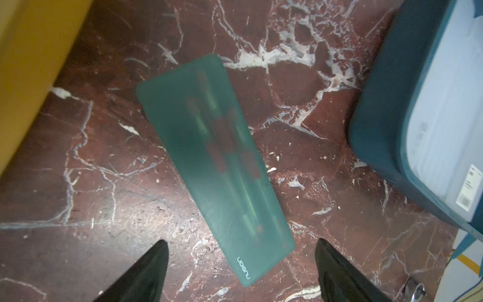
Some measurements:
<question>Based on the wrist camera image, which vertical direction must the end effector shift to point directly at the carried green case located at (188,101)?</question>
<answer>up</answer>
<question>From the jaws, how far left or right is the carried green case?</question>
<answer>left 4.1cm</answer>
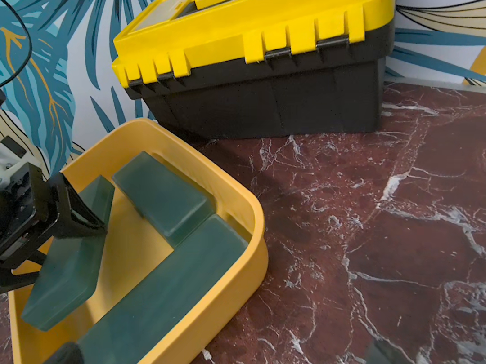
<question>From the jaws, how far left or right is the yellow bin located at (137,248)?</question>
<answer>left 11.3cm</answer>
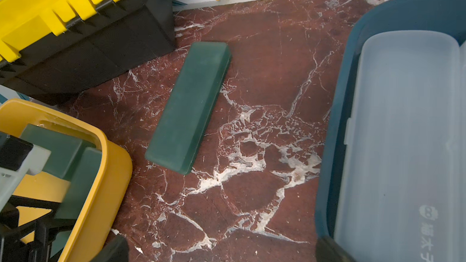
<question>From the jaws, how far left or right is the blue tray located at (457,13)?</question>
<answer>right 21.2cm</answer>
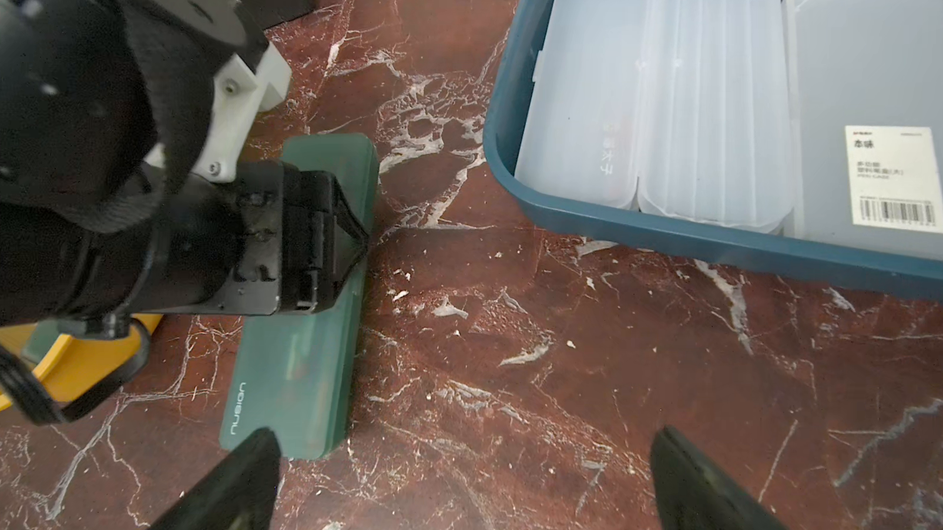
<question>From the jaws, how far left or right is the yellow bin located at (77,363)?</question>
<answer>left 26.4cm</answer>
